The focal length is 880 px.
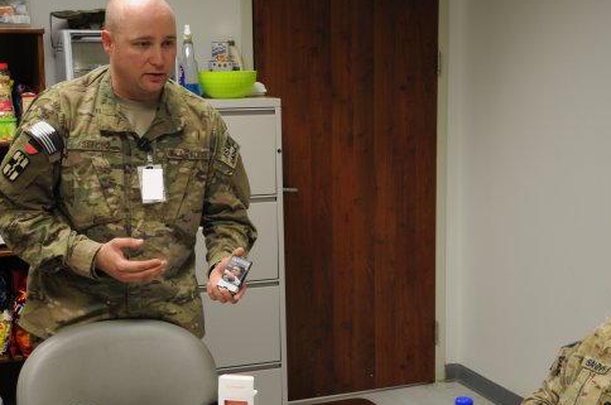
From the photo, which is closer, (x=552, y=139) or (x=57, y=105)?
(x=57, y=105)

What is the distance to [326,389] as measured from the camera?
15.0 ft

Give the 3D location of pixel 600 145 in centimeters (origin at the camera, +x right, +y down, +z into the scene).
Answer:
(123, -24, 363)

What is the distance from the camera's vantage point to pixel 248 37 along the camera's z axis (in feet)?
13.8

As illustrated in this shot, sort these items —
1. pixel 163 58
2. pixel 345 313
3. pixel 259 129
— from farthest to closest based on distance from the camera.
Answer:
pixel 345 313 → pixel 259 129 → pixel 163 58

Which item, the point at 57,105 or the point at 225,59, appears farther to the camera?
the point at 225,59

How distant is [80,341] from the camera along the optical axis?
220cm

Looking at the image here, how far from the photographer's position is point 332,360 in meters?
4.58

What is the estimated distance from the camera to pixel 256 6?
421cm

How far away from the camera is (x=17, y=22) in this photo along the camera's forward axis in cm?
351

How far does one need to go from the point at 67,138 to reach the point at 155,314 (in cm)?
56

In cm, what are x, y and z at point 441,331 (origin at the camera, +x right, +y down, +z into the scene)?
(75, 71, 478)

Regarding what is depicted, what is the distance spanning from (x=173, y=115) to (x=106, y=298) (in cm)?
56

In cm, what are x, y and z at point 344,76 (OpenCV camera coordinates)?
(19, -63, 440)

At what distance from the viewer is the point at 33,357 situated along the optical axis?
215 cm

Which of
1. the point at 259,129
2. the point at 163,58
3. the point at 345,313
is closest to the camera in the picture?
the point at 163,58

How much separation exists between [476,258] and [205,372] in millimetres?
2621

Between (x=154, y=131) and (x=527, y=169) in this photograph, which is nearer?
(x=154, y=131)

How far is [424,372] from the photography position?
4.78 metres

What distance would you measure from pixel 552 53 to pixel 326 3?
3.70 feet

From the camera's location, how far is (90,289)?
2.49 meters

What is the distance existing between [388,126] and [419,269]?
2.61ft

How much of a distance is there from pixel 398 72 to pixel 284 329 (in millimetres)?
1463
